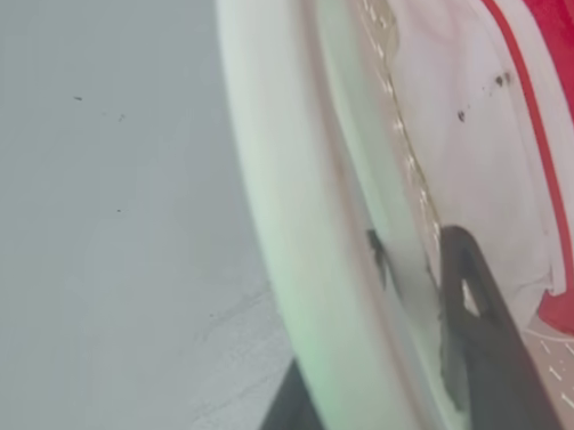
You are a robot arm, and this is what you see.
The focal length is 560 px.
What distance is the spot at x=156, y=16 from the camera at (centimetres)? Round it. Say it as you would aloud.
twenty-six centimetres
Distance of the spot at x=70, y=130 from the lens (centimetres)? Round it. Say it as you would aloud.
twenty-eight centimetres
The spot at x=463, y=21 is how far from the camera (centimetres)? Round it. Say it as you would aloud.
nineteen centimetres
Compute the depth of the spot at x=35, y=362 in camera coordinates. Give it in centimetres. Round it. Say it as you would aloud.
twenty-seven centimetres
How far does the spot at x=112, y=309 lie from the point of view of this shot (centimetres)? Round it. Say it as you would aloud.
twenty-seven centimetres
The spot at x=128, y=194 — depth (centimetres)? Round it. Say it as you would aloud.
twenty-seven centimetres
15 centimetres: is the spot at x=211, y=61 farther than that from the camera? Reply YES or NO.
YES
